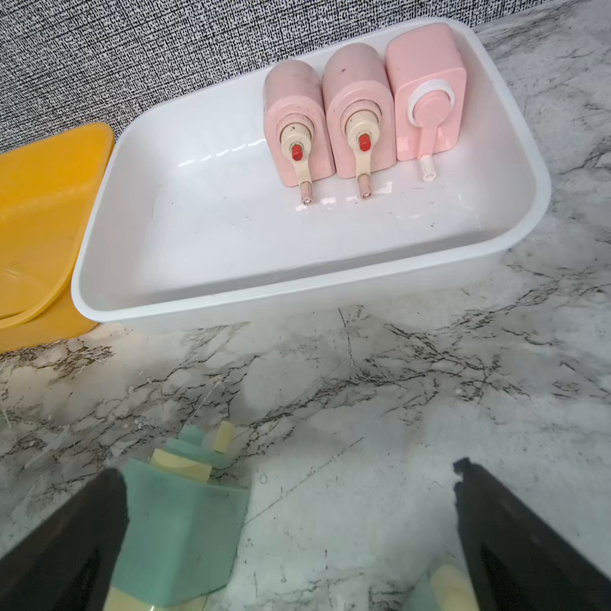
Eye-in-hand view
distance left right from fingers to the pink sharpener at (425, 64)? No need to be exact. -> Looks like 10 centimeters right.
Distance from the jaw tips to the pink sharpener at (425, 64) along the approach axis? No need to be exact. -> Looks like 25 centimeters.
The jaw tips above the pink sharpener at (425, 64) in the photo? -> No.
